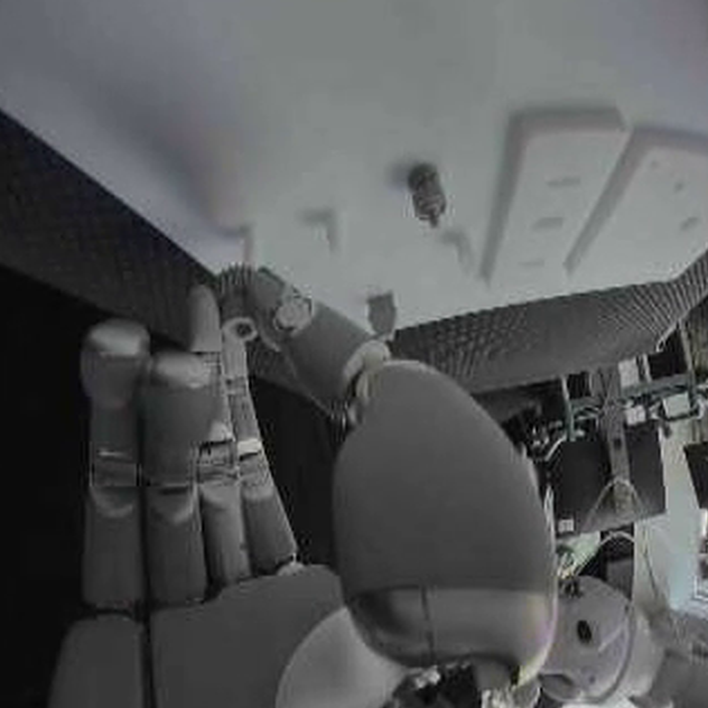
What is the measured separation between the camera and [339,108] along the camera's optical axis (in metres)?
0.095

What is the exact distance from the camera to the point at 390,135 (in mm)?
107

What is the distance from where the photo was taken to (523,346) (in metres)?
0.368

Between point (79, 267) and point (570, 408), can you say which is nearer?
point (79, 267)

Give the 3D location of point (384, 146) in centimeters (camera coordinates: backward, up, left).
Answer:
(-11.1, 6.5, -1.4)

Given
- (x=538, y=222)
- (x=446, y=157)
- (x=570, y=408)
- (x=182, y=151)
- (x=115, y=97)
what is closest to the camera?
(x=115, y=97)

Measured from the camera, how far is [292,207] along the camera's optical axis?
0.437ft

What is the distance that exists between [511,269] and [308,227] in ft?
0.441

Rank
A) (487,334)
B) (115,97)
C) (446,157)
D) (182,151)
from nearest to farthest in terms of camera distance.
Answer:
1. (115,97)
2. (182,151)
3. (446,157)
4. (487,334)

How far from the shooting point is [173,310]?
0.651 feet

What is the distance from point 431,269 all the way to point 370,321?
5.1 centimetres

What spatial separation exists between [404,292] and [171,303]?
16.8cm

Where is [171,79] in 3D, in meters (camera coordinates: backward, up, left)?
(-0.070, 0.072, 0.053)

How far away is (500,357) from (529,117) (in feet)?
1.125

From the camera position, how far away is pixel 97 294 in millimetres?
155

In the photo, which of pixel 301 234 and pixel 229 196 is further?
pixel 301 234

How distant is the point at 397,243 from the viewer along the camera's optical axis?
16.8cm

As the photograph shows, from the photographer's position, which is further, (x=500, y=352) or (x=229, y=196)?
(x=500, y=352)

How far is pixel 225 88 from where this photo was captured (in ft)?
0.260

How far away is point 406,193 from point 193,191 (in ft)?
0.310

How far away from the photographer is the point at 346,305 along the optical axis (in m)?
0.225

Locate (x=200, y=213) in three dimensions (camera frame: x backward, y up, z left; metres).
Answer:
(-0.124, 0.054, 0.069)

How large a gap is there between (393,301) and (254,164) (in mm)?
129
